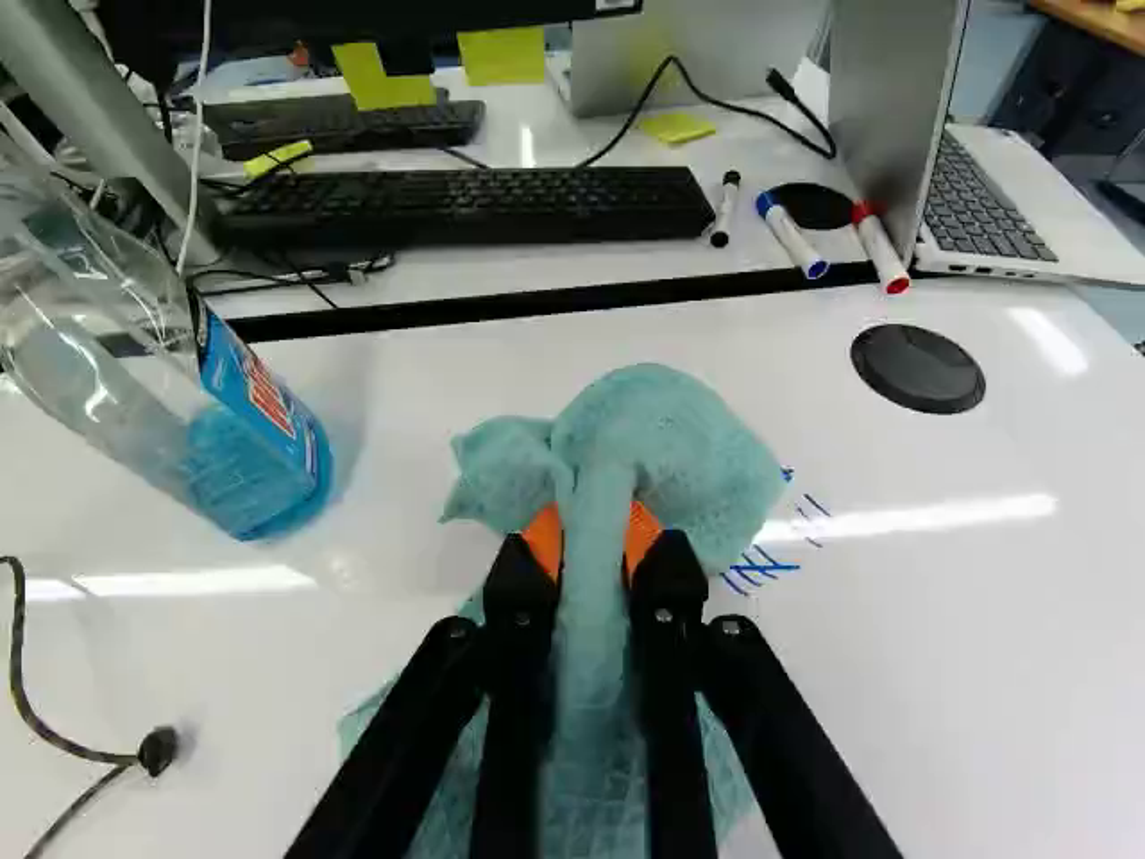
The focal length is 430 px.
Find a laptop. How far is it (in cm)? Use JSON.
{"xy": [972, 201], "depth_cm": 40.5}
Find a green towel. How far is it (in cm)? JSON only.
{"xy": [646, 433], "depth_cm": 15.9}
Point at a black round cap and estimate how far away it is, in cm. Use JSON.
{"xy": [913, 365], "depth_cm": 30.7}
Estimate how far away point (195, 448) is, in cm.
18.2
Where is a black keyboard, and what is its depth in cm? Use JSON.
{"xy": [594, 204], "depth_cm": 38.4}
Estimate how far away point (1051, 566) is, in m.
0.228
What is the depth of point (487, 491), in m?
0.182
